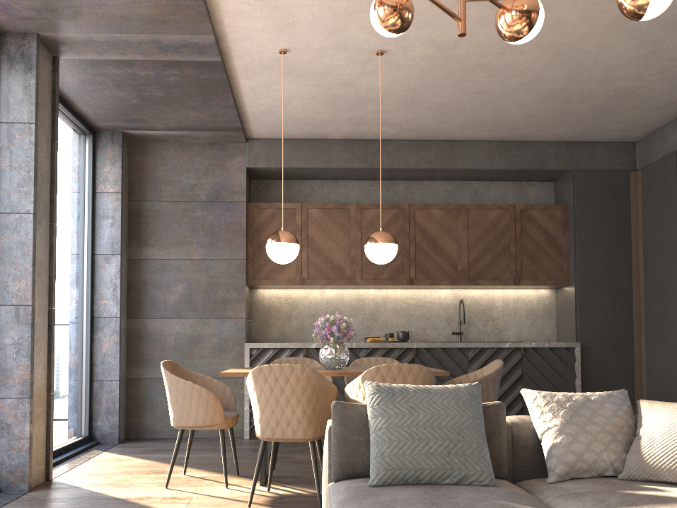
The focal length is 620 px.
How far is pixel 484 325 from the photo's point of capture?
6.89 metres

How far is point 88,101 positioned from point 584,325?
17.0ft

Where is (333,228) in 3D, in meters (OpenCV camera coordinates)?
(-0.05, -0.27, 6.61)

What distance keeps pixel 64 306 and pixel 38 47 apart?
212cm

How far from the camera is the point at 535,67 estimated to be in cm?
497

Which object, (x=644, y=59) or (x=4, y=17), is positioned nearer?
(x=4, y=17)

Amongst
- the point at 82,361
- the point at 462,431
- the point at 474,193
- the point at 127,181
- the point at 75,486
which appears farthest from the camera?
the point at 474,193

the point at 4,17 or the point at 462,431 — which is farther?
the point at 4,17

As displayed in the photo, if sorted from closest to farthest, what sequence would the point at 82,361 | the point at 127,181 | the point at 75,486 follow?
1. the point at 75,486
2. the point at 82,361
3. the point at 127,181

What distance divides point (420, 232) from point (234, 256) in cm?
196

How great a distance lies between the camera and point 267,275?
650cm

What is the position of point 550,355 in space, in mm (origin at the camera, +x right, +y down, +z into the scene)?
(2157, 1032, 6308)

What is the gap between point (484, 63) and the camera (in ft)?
16.0

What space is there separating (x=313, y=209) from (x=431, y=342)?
1.85m

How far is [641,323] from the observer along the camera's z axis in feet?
21.2

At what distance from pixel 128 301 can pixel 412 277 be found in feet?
9.57

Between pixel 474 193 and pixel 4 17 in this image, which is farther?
pixel 474 193

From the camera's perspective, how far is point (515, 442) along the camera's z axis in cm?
282

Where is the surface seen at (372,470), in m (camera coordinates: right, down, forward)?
(0.14, 0.87, 2.46)

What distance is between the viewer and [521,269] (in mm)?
6652

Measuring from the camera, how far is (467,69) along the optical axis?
197 inches

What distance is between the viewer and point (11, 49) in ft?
13.9

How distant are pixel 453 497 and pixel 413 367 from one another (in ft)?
4.35
